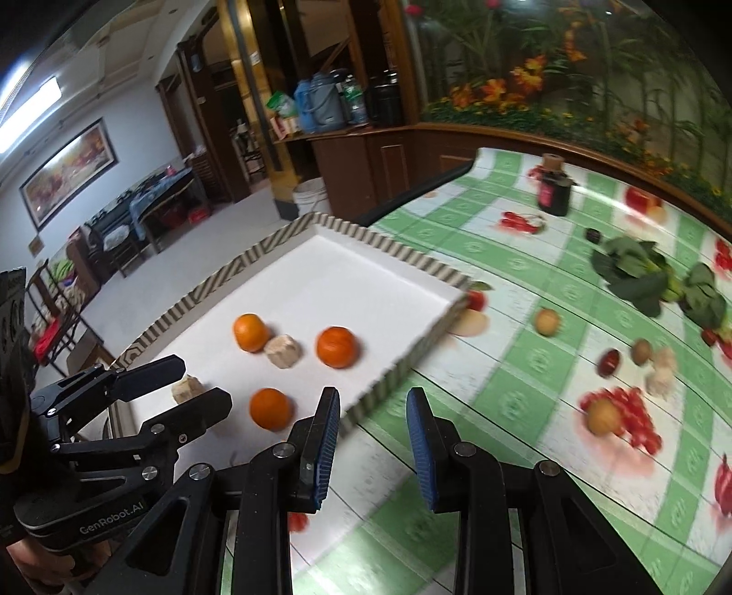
If the arm picks up the orange @ (336, 348) and sets it down on the brown round fruit @ (603, 410), is its sideways motion in the image rightward?
a: yes
b: no
-> a
If this photo were flipped left to right, would the orange @ (336, 348) appear to the left or right of the brown round fruit @ (603, 410)?
a: right
b: left
-> a
